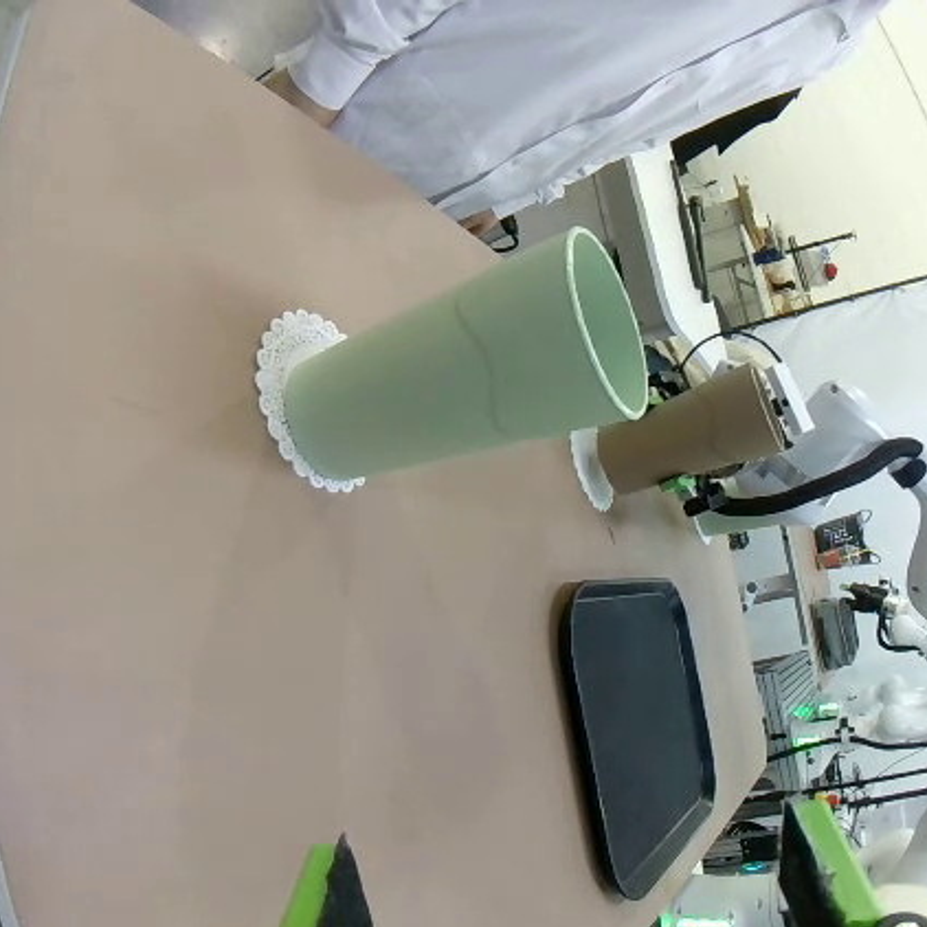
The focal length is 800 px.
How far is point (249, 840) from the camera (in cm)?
28.4
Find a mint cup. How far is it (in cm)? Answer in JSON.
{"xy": [530, 352], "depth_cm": 30.6}
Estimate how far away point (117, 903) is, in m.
0.22
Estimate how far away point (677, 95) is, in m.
0.73
